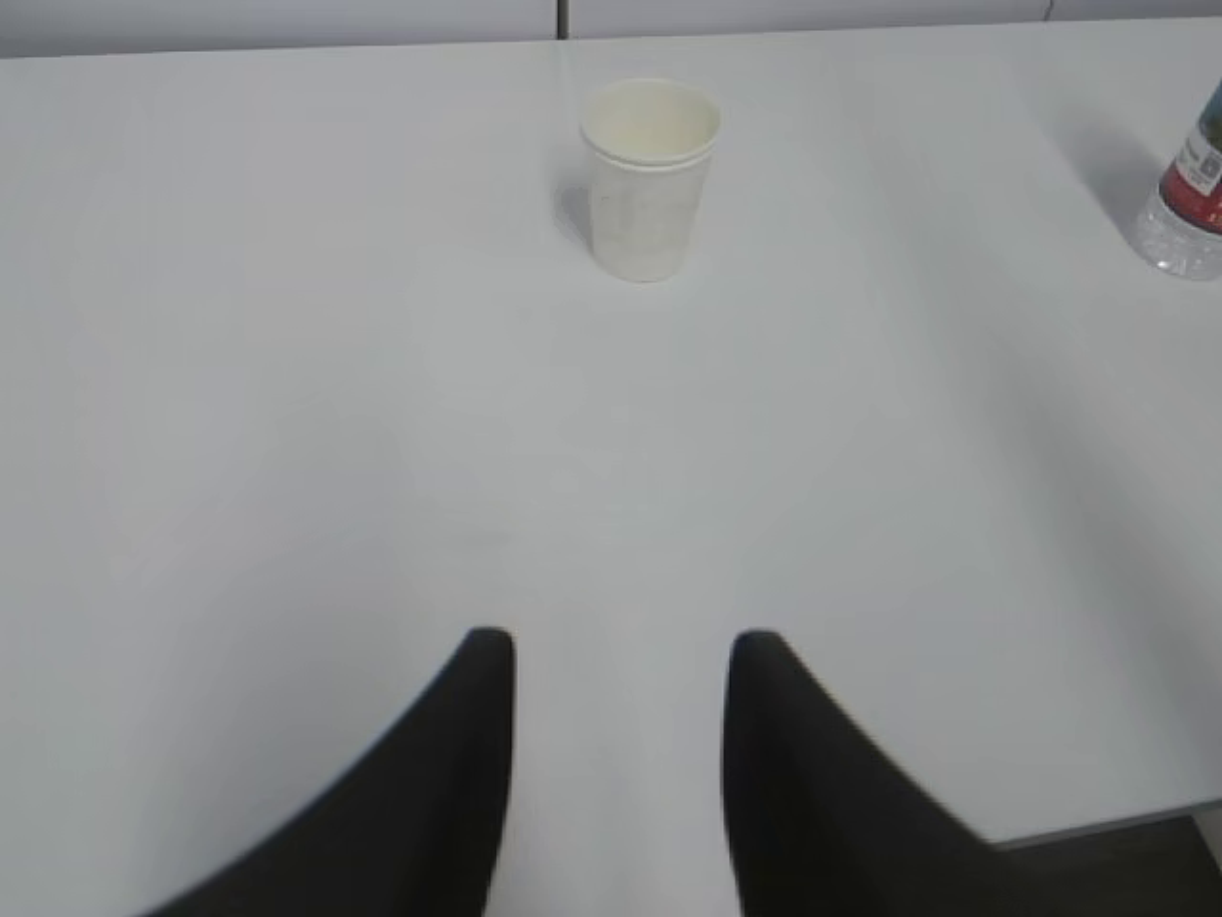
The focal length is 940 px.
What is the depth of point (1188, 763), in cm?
35.3
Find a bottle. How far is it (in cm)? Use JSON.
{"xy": [1177, 234], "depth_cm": 52.4}
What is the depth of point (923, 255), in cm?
53.6
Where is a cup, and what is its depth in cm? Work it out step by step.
Position in the image: (646, 128)
Edges: (611, 273), (662, 79)
Size in pixels = √((662 - 611)² + (273 - 79)²) = 201 px
Physical size ≈ 10.2 cm
Distance = focal length × physical size / size in pixels = 940 × 10.2 / 201 = 47.7 cm
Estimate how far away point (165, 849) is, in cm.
31.8
